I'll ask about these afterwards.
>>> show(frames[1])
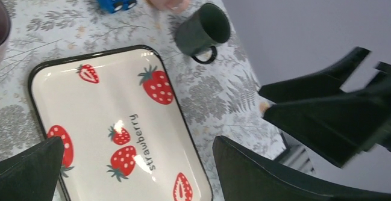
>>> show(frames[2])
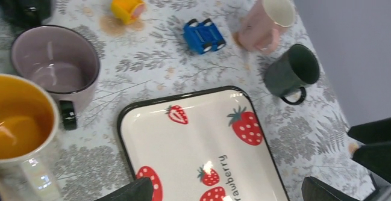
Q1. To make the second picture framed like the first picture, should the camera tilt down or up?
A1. Down

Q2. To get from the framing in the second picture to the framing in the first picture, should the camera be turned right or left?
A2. Right

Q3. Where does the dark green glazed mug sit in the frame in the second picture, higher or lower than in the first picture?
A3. Lower

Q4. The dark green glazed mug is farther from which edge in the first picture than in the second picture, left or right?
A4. Right

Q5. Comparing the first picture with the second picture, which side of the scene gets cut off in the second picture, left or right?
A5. Right

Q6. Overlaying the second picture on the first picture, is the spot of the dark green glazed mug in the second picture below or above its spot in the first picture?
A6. Below

